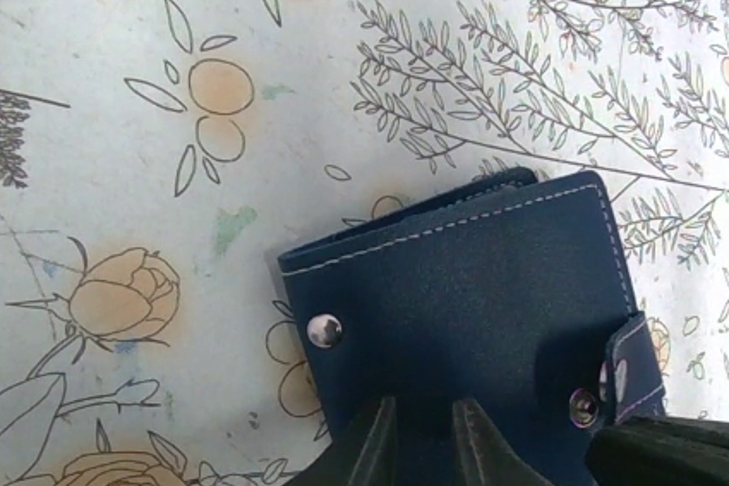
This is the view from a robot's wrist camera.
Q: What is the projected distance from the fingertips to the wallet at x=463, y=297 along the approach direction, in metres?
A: 0.022
